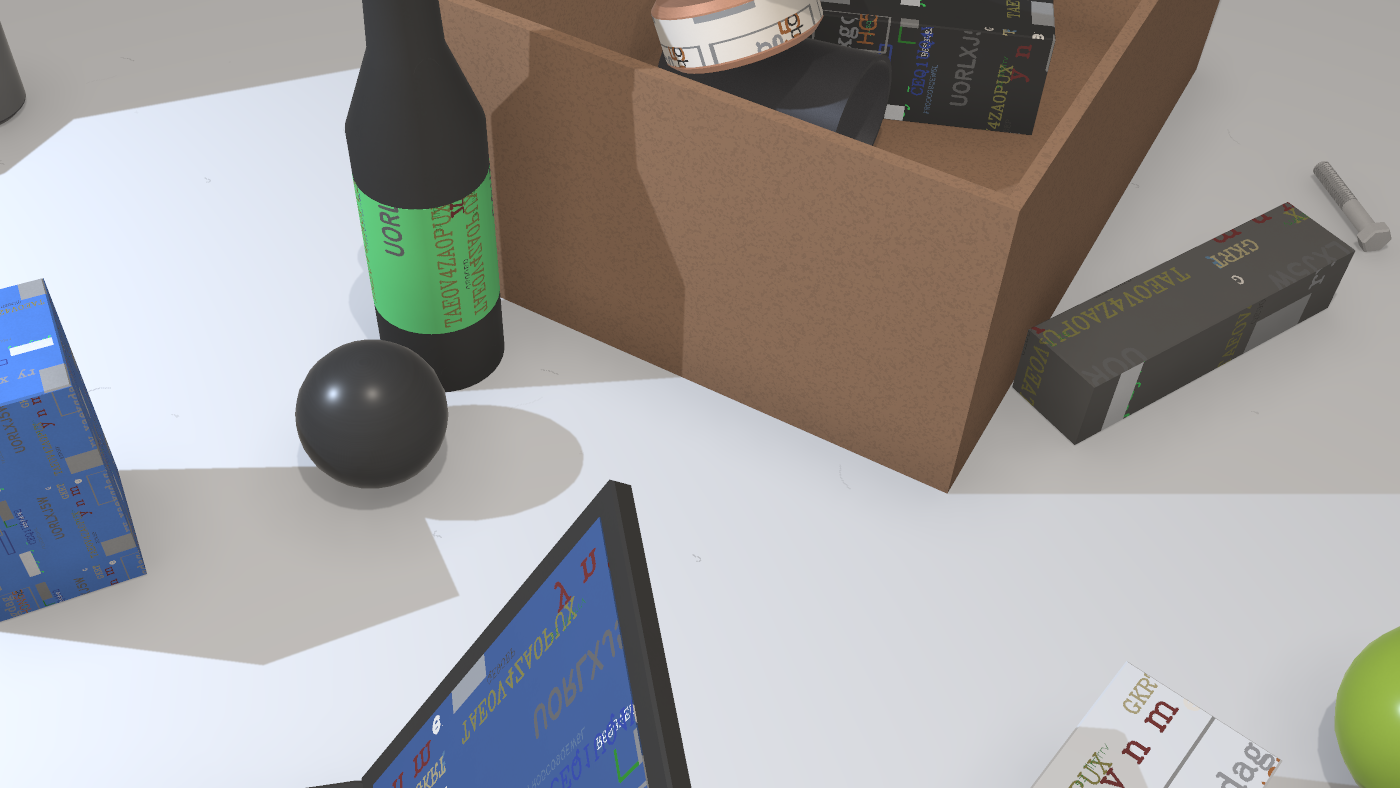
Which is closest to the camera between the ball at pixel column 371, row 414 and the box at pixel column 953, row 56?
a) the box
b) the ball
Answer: b) the ball
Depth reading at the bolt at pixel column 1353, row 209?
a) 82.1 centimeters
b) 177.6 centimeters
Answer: a) 82.1 centimeters
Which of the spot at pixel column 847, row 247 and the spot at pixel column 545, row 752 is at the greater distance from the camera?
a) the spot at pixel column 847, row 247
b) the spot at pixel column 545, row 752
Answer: a) the spot at pixel column 847, row 247
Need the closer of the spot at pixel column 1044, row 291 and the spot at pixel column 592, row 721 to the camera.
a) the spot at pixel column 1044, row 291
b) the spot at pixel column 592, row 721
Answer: b) the spot at pixel column 592, row 721
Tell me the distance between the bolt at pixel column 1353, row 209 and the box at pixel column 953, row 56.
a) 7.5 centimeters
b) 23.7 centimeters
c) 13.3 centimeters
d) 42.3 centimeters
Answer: b) 23.7 centimeters
